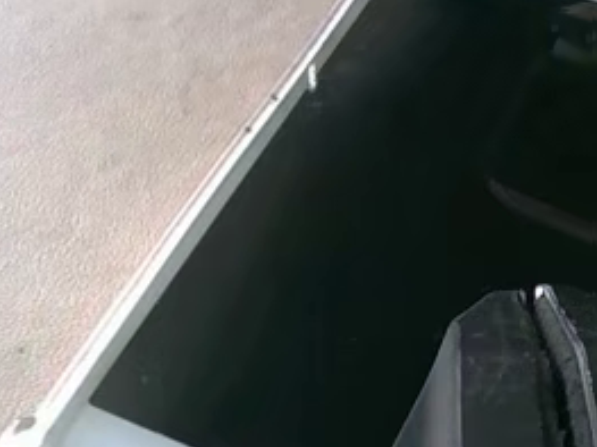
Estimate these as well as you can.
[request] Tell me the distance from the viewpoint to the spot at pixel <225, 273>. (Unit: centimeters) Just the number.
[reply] 12.5
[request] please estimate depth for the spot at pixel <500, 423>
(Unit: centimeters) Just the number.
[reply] 6.4
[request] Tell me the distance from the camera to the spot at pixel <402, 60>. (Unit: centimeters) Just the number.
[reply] 14.5
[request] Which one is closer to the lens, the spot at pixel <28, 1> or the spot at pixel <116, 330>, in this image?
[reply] spot at pixel <116, 330>
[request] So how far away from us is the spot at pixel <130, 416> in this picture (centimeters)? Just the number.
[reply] 11.4
